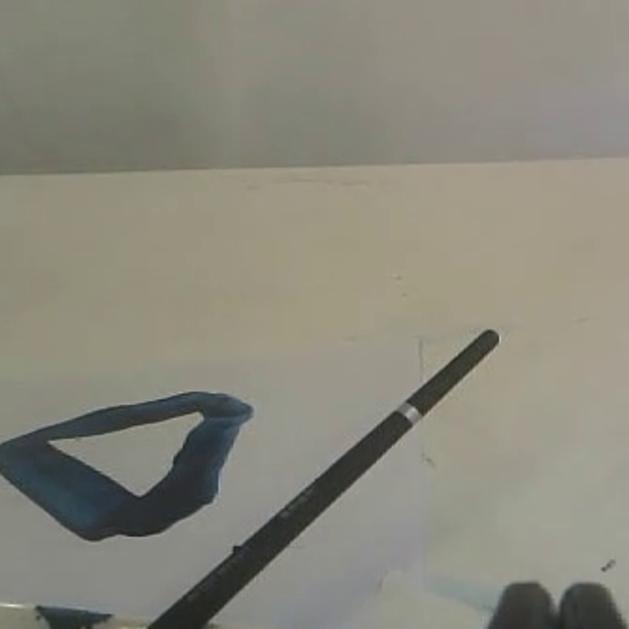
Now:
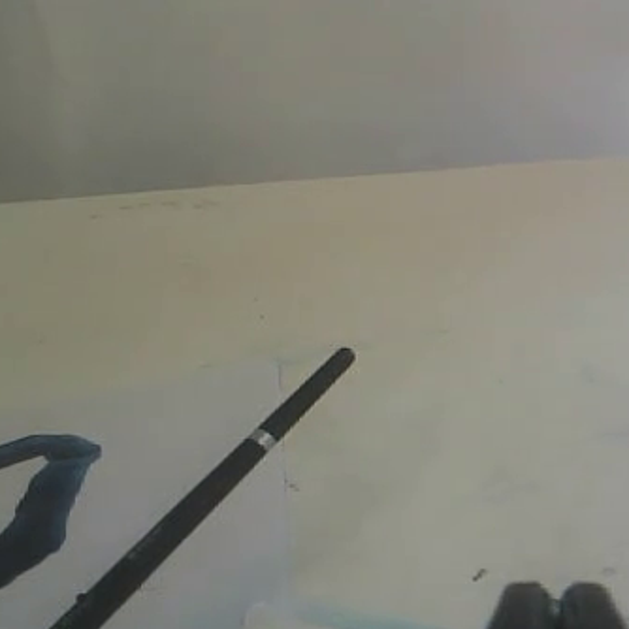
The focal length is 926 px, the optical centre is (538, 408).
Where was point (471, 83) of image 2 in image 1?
[621, 73]
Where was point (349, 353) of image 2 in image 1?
[494, 335]
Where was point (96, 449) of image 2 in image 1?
[249, 409]
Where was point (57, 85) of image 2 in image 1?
[226, 60]
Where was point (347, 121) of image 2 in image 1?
[495, 106]
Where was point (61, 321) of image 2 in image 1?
[220, 285]
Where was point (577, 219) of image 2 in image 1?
out of view
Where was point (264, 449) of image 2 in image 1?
[410, 422]
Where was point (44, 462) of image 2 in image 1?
[200, 418]
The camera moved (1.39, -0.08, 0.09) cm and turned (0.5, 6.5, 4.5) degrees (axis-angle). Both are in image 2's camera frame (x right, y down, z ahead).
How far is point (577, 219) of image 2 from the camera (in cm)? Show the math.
Match in image 1: out of view, so can't triangulate
Estimated depth: about 61.0 cm
